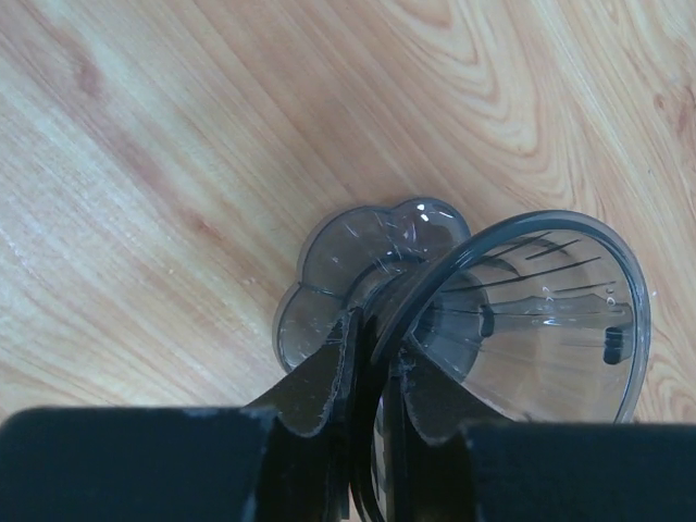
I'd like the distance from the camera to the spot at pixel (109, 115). I'd estimate 15.6cm.
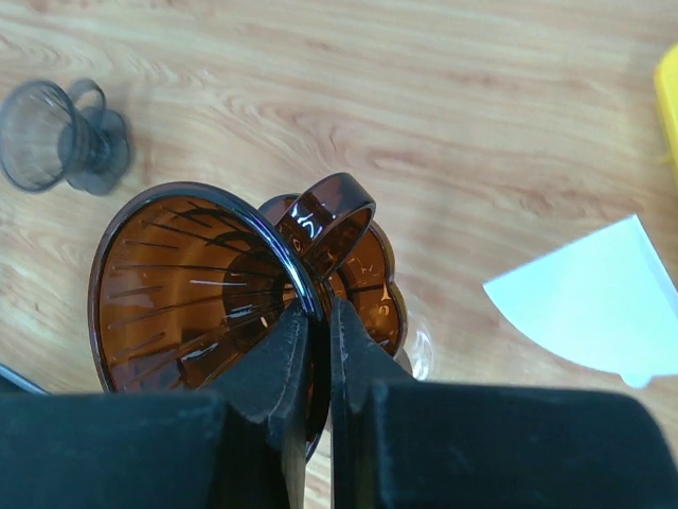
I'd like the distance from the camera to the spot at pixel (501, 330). I'd estimate 36.7cm.
